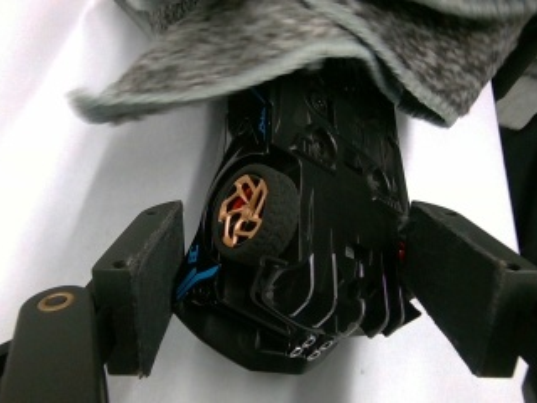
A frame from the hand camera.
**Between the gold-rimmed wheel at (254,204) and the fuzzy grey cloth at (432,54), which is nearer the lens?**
The gold-rimmed wheel is in front.

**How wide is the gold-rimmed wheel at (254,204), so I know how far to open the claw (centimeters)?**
It measures about 1.7 centimeters.

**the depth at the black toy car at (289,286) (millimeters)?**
Around 70 millimeters.

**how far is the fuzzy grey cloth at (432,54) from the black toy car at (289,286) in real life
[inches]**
It's about 3.5 inches.

